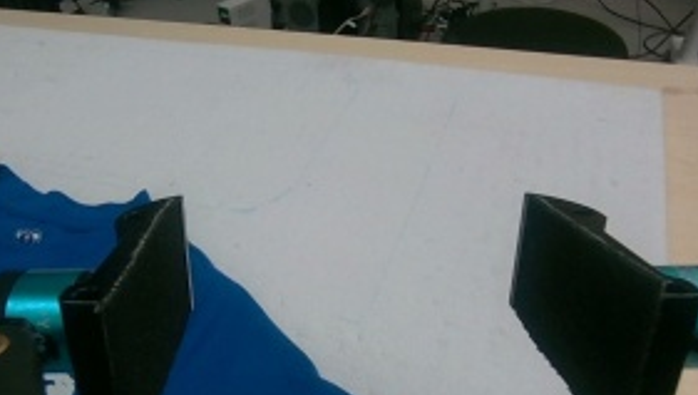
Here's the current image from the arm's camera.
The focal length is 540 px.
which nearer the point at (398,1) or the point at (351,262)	The point at (351,262)
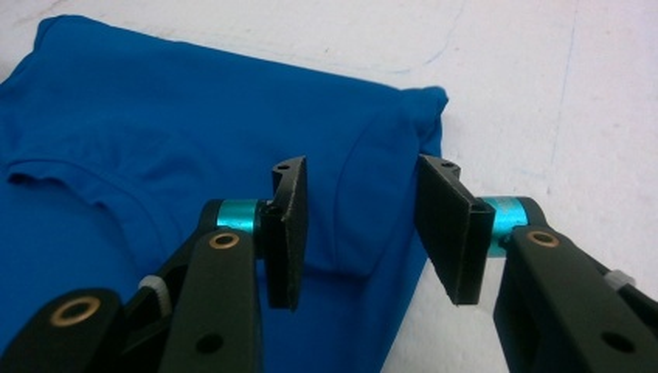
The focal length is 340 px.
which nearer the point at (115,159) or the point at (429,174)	The point at (429,174)
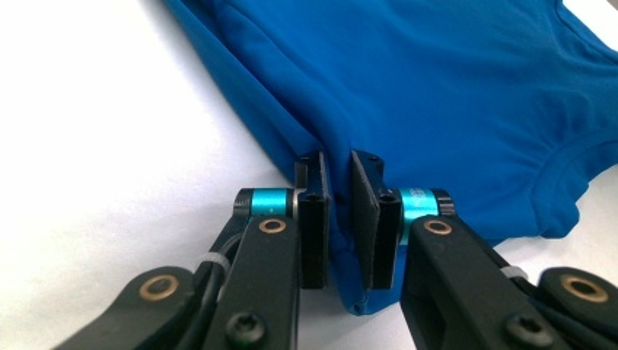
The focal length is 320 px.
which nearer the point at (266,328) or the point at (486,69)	The point at (266,328)
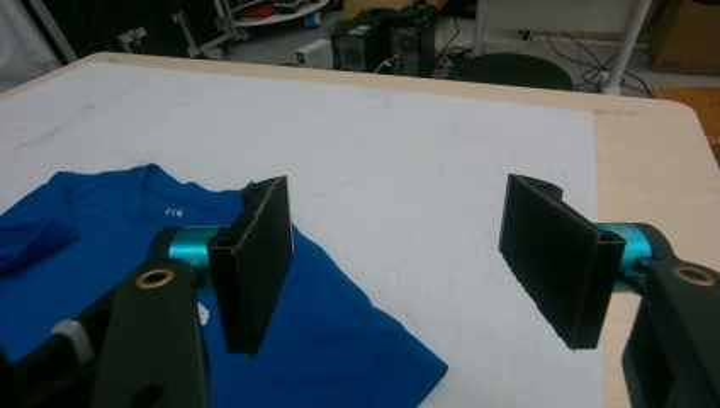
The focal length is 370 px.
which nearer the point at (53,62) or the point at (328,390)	The point at (328,390)
